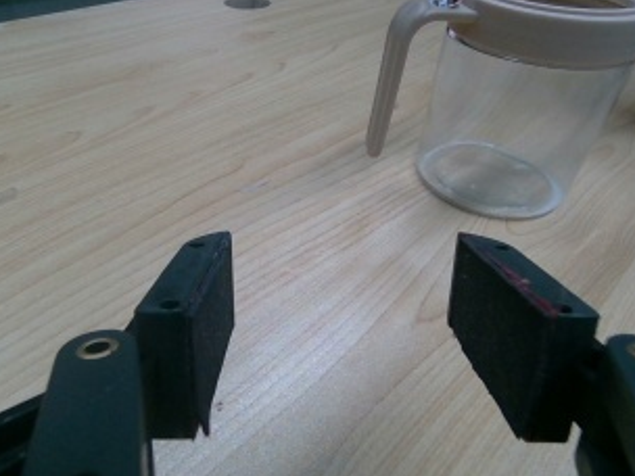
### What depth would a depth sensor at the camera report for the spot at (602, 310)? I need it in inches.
About 7.3 inches from the camera.

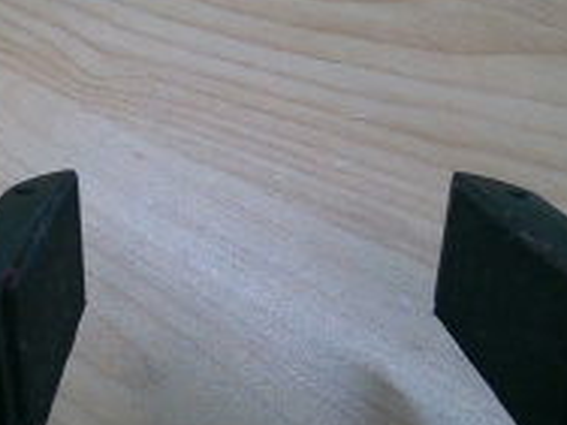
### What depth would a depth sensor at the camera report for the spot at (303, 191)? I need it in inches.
About 5.7 inches from the camera.

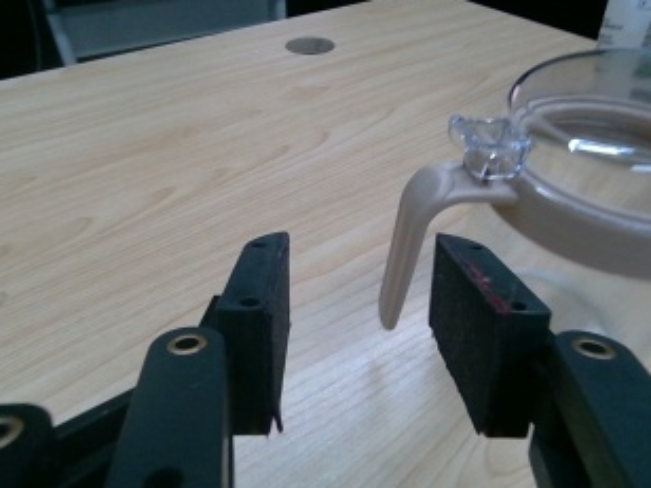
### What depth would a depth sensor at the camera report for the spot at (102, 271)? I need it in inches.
About 9.0 inches from the camera.

